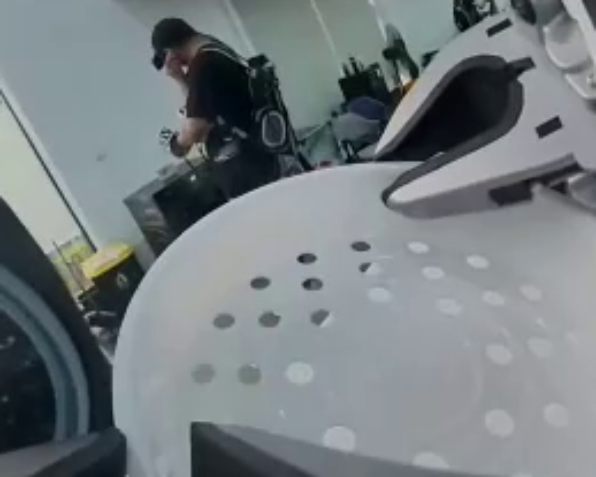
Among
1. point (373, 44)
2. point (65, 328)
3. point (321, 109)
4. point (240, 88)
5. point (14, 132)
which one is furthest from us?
point (373, 44)

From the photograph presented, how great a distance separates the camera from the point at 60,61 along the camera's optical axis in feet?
6.719

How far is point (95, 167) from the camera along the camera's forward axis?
232.5 centimetres

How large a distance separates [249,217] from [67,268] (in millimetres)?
2653

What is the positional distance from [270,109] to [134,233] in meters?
1.775

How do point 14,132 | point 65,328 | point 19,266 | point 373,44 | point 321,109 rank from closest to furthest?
point 19,266 < point 65,328 < point 14,132 < point 321,109 < point 373,44

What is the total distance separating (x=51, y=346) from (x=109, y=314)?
7.788 ft

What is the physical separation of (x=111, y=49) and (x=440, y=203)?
3015 millimetres

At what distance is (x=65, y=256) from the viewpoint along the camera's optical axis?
7.784ft

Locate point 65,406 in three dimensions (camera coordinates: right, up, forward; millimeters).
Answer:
(-133, -106, 164)

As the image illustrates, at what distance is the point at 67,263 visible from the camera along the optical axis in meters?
2.293

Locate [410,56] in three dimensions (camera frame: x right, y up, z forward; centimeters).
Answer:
(204.0, 297.5, 583.2)

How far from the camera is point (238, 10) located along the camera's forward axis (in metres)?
3.366

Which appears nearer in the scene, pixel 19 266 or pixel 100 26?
pixel 19 266

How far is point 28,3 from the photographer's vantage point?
5.932 feet

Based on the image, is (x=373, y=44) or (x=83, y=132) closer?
(x=83, y=132)

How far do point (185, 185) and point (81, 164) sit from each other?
967 mm

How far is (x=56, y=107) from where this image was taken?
6.777ft

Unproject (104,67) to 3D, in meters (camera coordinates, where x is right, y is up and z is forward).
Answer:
(-1.417, 1.404, 2.297)

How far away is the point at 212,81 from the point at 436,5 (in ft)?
18.950

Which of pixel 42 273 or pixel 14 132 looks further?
pixel 14 132

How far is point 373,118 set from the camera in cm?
372.3

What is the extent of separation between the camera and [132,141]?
2.518 meters
